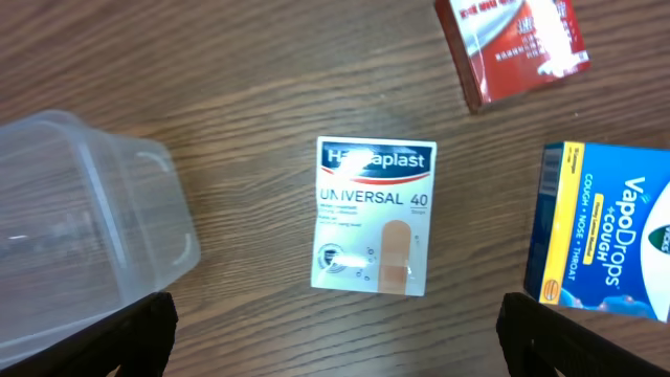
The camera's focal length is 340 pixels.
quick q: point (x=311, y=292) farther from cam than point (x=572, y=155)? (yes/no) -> Yes
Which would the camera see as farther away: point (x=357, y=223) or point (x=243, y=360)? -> point (x=243, y=360)
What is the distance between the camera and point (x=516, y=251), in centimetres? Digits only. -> 25.6
